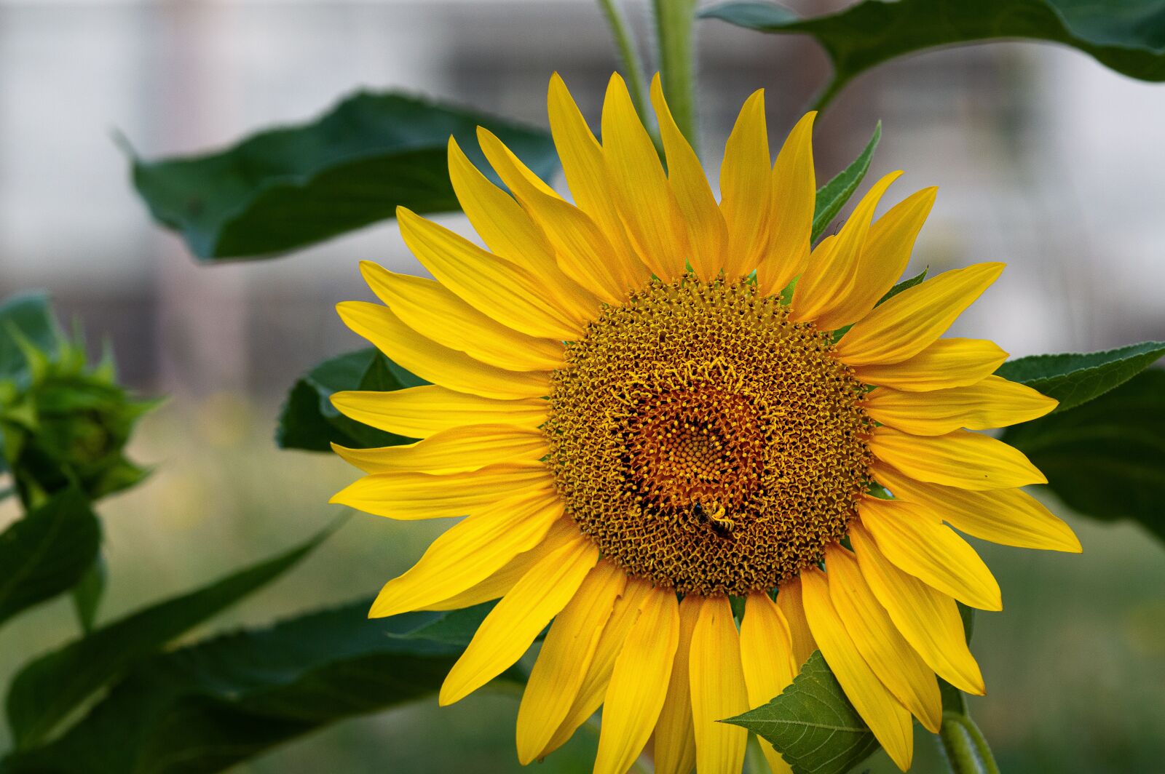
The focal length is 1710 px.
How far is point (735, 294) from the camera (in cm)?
48.0
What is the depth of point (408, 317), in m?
0.479
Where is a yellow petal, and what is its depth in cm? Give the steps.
Position in the image: (442, 492)
Edge pixels: (330, 500), (553, 480)
Span in the image = sqrt((553 - 330)**2 + (500 - 480)**2) = 224 px
Real span ~ 6.3 cm
Distance = focal length * real span / span in the image = 1710 * 6.3 / 224 = 48.1 cm
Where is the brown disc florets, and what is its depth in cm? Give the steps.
Position in the image: (708, 438)
Edge pixels: (570, 342), (842, 533)
Span in the image = sqrt((842 - 570)**2 + (533 - 342)**2) = 332 px
Real span ~ 9.3 cm
Distance = focal length * real span / span in the image = 1710 * 9.3 / 332 = 47.9 cm
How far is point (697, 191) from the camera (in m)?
0.467
